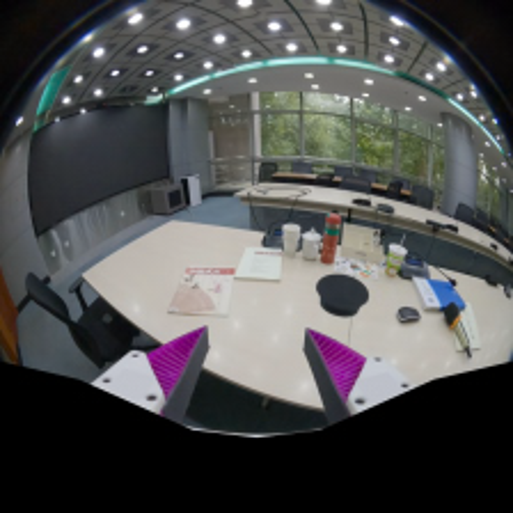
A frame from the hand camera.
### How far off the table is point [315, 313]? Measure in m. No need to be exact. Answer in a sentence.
Its height is 0.00 metres.

